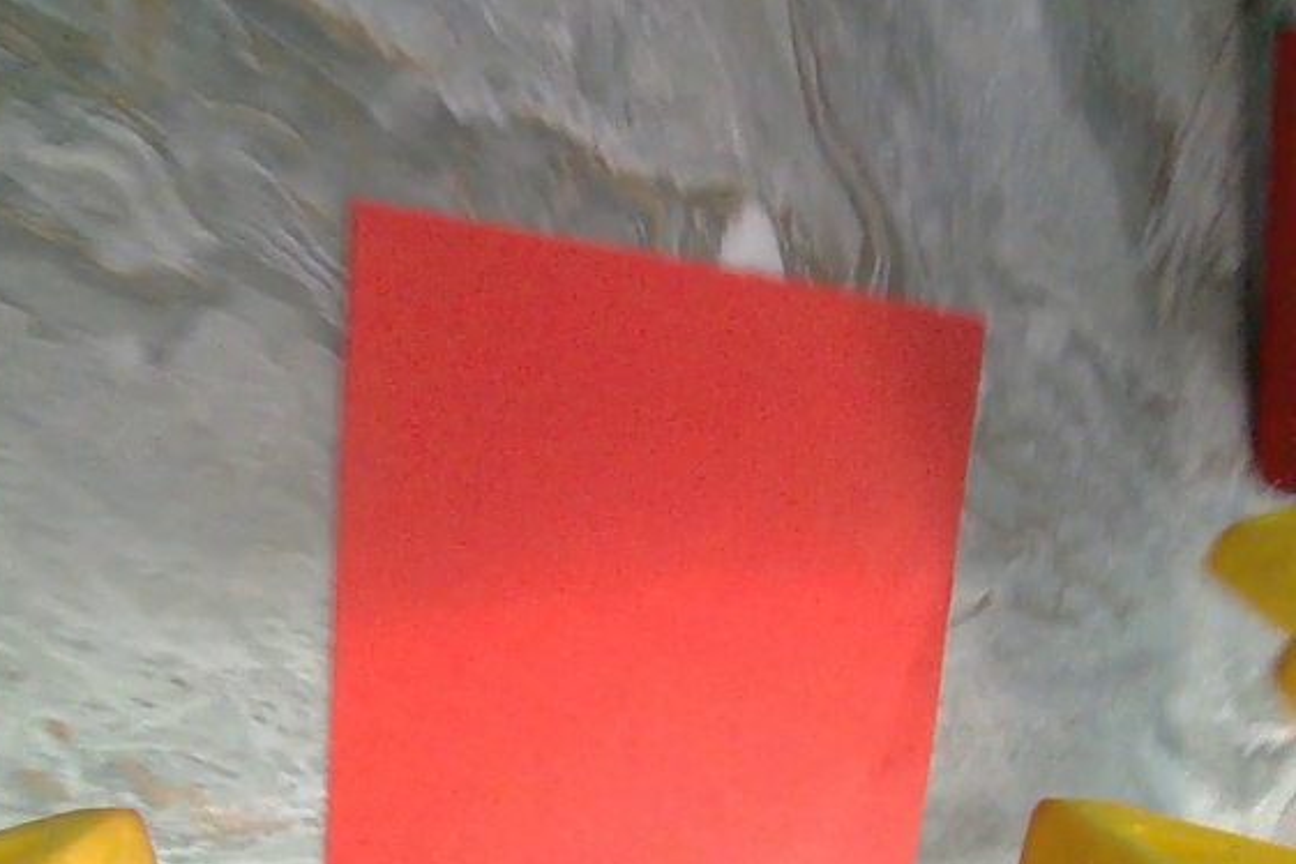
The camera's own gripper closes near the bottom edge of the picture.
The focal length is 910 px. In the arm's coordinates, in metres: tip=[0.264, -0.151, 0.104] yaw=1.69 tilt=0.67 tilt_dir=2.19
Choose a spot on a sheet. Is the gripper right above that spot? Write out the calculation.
Sheet: at (639, 653)
Spot straight below the gripper: (302, 645)
Gap right in the image ≈ 0.080 m
Gap up in the image ≈ -0.016 m
Image right, in the arm's axes = (cos(yaw), sin(yaw)) = (cos(1.69), sin(1.69)) = (-0.119, 0.993)
Image up, in the arm's axes = (-sin(yaw), cos(yaw)) = (-0.993, -0.119)
Move = gap right × image right + gap up × image up = 0.080 × (-0.119, 0.993) + (-0.016) × (-0.993, -0.119) = (0.006, 0.081) m
Target = tip + move = (0.264, -0.151) + (0.006, 0.081) = (0.270, -0.070) m
Length of the move = √(0.006² + 0.081²) = 0.081 m
Lined up (within 0.02 m)? 0.081 ≥ 0.02, so no
